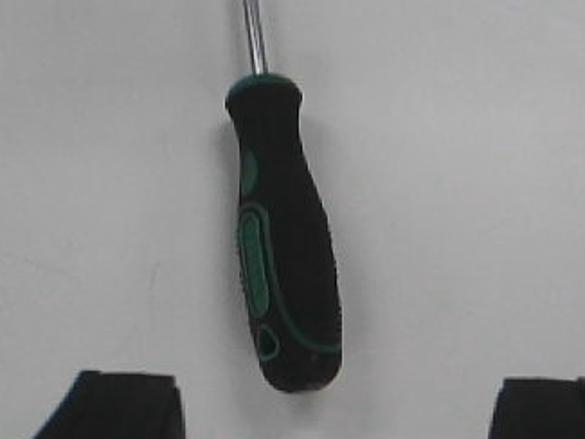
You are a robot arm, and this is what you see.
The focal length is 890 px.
which is nearer, the spot at pixel (405,119) or the spot at pixel (521,436)
Options: the spot at pixel (405,119) | the spot at pixel (521,436)
Answer: the spot at pixel (521,436)
I need to know if the spot at pixel (344,112) is closer than 73 centimeters to the camera.
Options: No | Yes
Answer: Yes
the depth at the spot at pixel (249,177)?
Options: 44.1 centimeters | 16.5 centimeters | 10.1 centimeters | 26.9 centimeters
Answer: 26.9 centimeters
Can you tell how far the spot at pixel (290,126) is from the camera?
Options: 12.8 centimeters | 61.5 centimeters | 5.8 centimeters | 28.1 centimeters
Answer: 28.1 centimeters
I want to know how far the spot at pixel (517,119) is from the camera.
Options: 31.9 centimeters | 47.1 centimeters
Answer: 31.9 centimeters
depth of the spot at pixel (292,400)
Options: 16.5 centimeters | 28.6 centimeters
Answer: 28.6 centimeters
